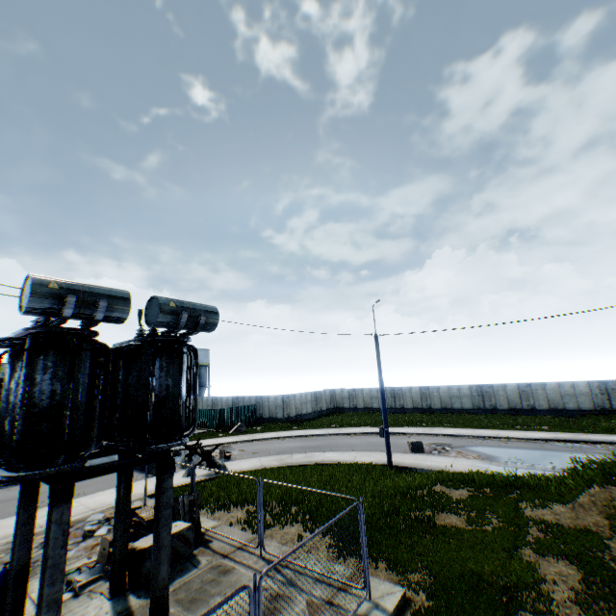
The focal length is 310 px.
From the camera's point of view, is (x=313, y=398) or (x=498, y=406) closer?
(x=498, y=406)

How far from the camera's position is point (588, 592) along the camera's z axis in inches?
267

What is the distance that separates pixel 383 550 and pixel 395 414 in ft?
109

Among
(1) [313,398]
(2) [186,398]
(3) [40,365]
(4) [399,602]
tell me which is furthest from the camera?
(1) [313,398]

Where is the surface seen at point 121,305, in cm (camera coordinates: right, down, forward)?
(-413, -5, 684)

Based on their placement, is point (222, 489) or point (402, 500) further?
point (222, 489)

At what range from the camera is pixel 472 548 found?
880cm

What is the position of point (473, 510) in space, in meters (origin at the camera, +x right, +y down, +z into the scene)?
(6.08, 7.46, 11.34)

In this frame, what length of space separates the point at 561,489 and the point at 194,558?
12459 mm

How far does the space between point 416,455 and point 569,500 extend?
10.4 metres

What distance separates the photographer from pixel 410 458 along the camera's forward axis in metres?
19.4

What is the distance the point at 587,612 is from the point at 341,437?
22973mm

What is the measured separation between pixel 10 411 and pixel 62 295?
2948 mm

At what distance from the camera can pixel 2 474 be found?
5727 millimetres

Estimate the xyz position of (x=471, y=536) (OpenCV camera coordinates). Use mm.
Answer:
(4937, 6917, 9320)

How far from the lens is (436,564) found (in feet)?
27.8

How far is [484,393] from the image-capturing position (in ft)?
120

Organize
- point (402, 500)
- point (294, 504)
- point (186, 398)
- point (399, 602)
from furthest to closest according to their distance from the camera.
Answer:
point (294, 504) > point (402, 500) > point (186, 398) > point (399, 602)

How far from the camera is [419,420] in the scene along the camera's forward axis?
33344 millimetres

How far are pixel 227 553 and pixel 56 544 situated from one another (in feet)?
18.3

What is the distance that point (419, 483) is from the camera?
12891 millimetres

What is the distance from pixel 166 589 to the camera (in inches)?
286

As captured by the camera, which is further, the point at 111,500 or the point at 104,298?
the point at 111,500
